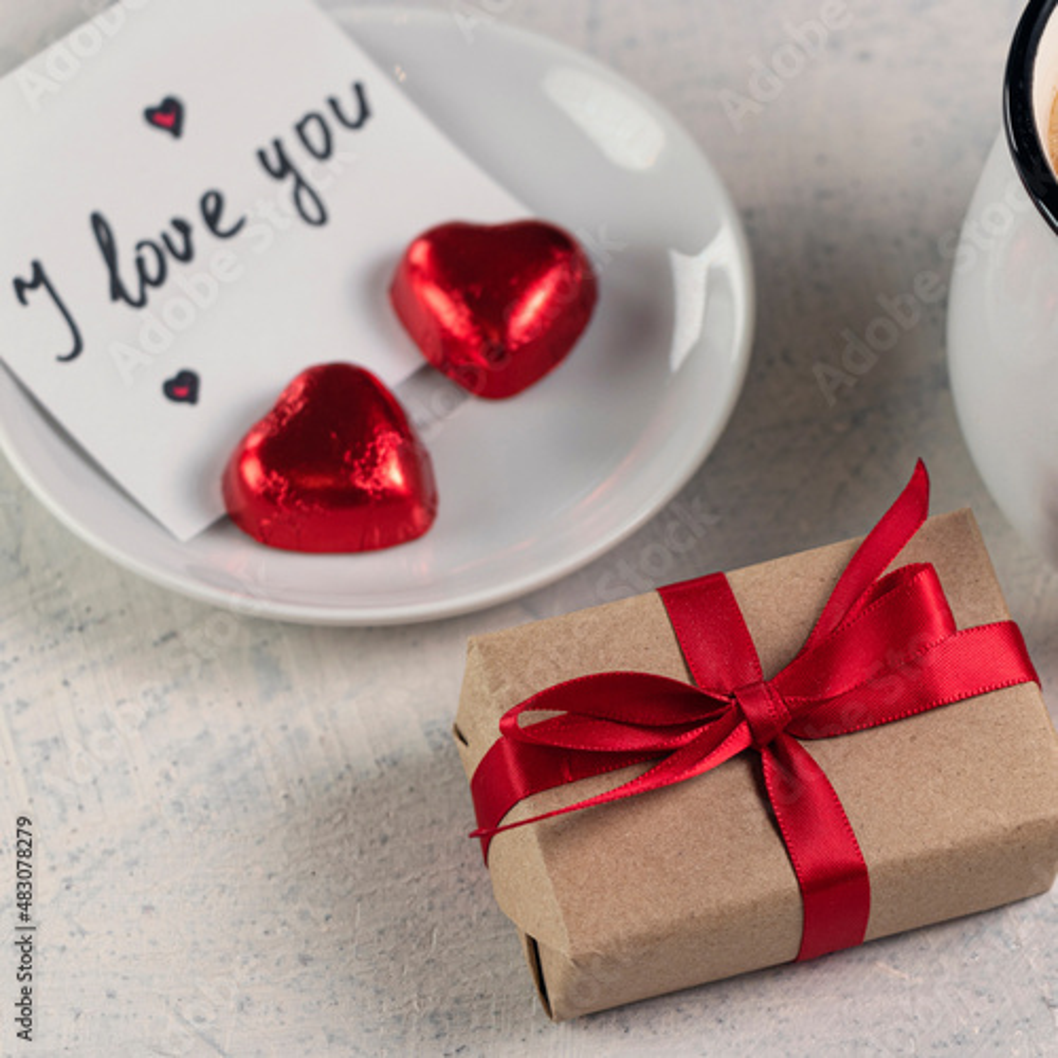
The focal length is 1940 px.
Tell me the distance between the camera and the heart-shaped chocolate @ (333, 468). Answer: Looks like 35.2 cm.
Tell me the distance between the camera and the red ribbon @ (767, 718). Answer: Looks like 30.7 cm.
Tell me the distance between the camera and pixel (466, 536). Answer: Looks like 36.0 cm.
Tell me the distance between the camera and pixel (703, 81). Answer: Looks like 42.3 cm.
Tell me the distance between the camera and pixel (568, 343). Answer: Looks like 38.0 cm.
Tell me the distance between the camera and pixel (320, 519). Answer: Looks like 35.1 cm.
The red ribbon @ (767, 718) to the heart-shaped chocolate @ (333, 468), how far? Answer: Around 9.5 cm.
